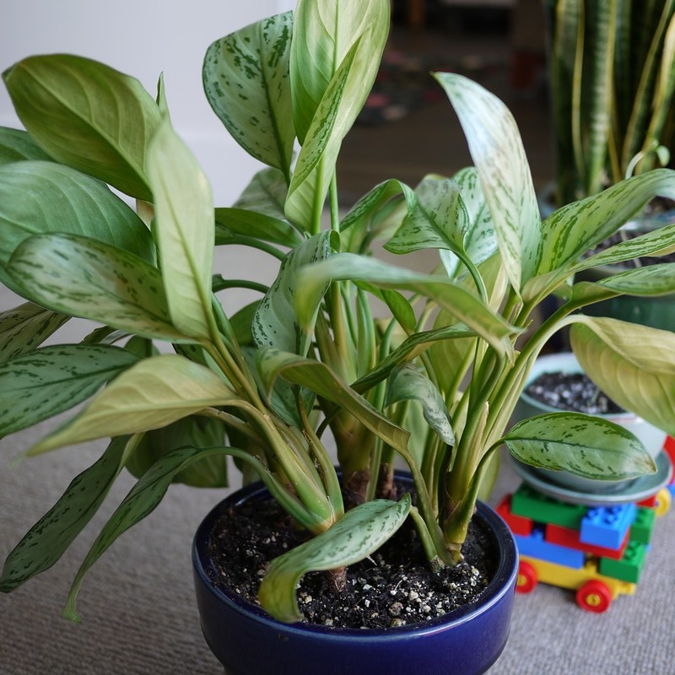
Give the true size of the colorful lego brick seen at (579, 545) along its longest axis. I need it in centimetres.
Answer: The longest measurement of the colorful lego brick seen at (579, 545) is around 5.9 centimetres.
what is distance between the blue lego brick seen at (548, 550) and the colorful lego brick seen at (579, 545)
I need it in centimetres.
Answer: Between the blue lego brick seen at (548, 550) and the colorful lego brick seen at (579, 545), the distance is 2.3 centimetres.
